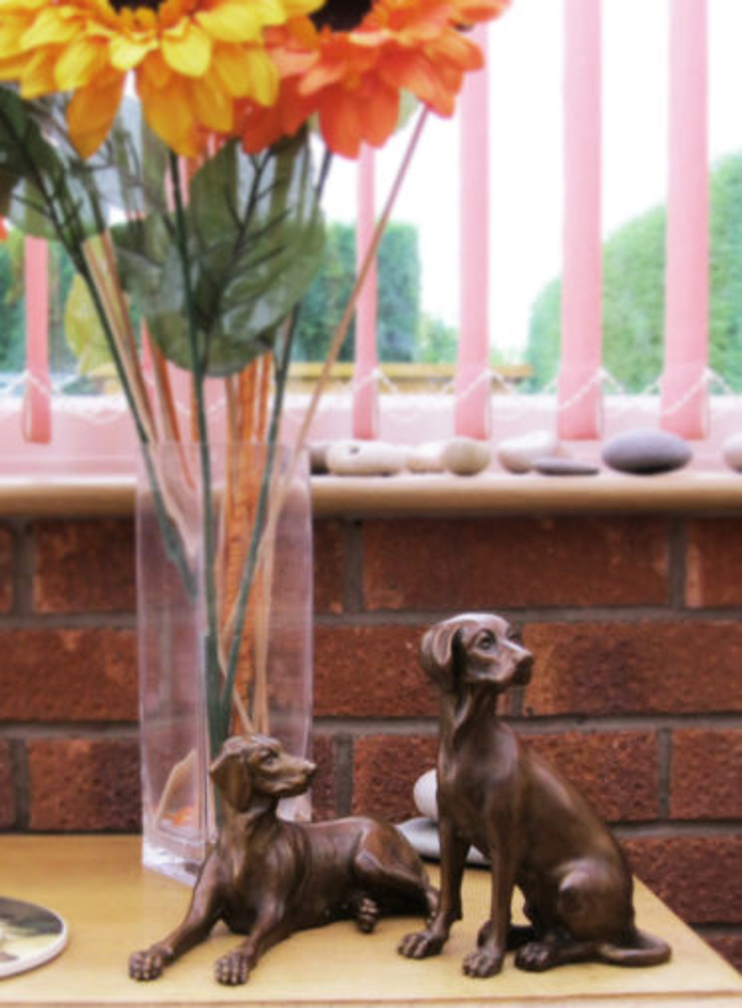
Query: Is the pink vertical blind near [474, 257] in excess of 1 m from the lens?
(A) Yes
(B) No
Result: (A) Yes
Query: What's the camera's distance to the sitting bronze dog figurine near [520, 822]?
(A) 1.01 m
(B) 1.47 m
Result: (A) 1.01 m
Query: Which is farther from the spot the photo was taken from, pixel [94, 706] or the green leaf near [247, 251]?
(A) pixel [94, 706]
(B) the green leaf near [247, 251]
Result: (A) pixel [94, 706]
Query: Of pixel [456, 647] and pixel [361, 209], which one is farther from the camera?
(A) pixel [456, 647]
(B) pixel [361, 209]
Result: (B) pixel [361, 209]
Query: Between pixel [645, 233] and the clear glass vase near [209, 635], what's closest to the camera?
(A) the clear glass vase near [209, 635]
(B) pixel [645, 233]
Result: (A) the clear glass vase near [209, 635]
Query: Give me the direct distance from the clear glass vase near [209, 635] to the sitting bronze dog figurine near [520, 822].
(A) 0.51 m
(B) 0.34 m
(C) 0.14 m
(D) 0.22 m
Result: (D) 0.22 m
